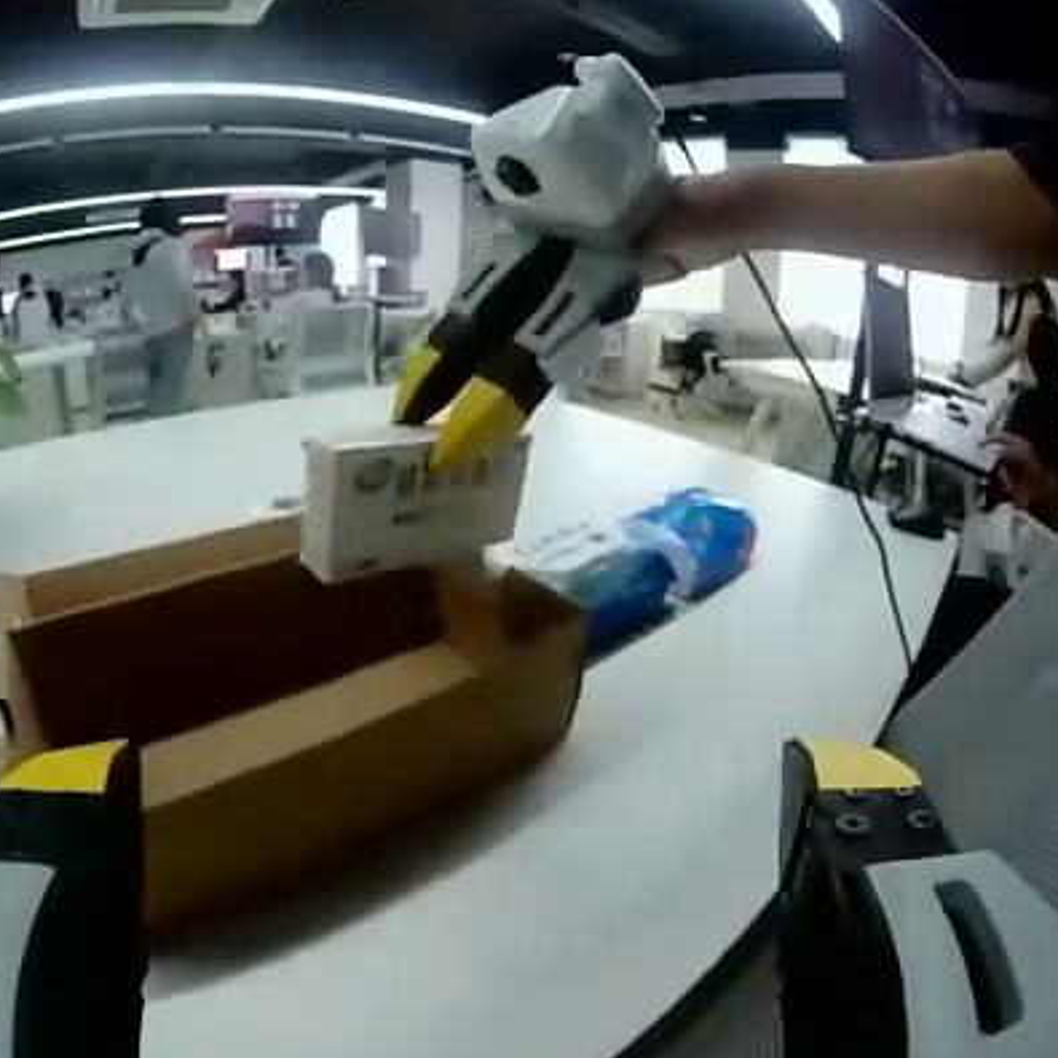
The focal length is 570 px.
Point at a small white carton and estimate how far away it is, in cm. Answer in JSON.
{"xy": [411, 496], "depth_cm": 25.6}
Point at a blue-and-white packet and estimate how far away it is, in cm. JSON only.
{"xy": [657, 555], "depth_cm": 43.0}
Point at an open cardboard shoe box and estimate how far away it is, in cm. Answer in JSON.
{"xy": [282, 703], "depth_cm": 33.5}
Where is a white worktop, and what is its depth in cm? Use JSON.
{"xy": [697, 770], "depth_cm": 28.5}
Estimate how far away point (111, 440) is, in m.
0.90
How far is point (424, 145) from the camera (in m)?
5.50
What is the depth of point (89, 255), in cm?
513.4
